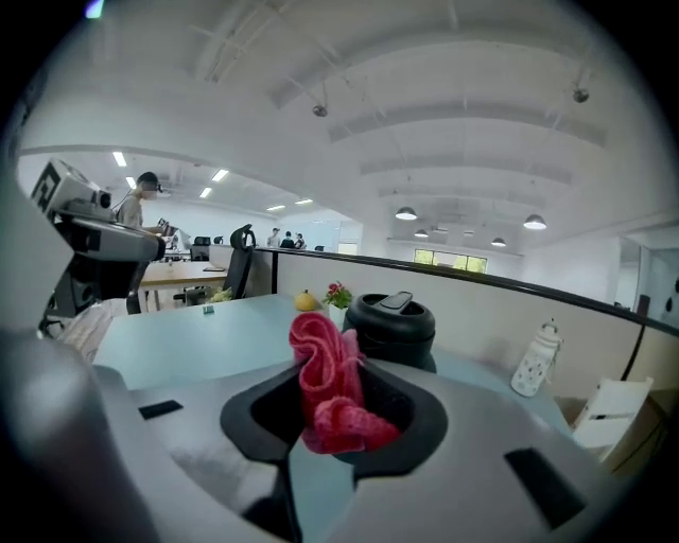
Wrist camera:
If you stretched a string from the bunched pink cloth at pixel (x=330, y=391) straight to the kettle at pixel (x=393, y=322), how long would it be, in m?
Somewhere around 0.074 m.
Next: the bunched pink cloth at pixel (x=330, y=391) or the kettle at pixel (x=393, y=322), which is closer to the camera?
Going with the bunched pink cloth.
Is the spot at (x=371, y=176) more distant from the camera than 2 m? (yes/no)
Yes
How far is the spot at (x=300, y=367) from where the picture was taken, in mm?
84 mm, roughly.
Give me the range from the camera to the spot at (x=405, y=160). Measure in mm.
Its depth is about 3272 mm.
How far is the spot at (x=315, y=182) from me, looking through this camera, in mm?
The camera is 3335 mm from the spot at (x=315, y=182).
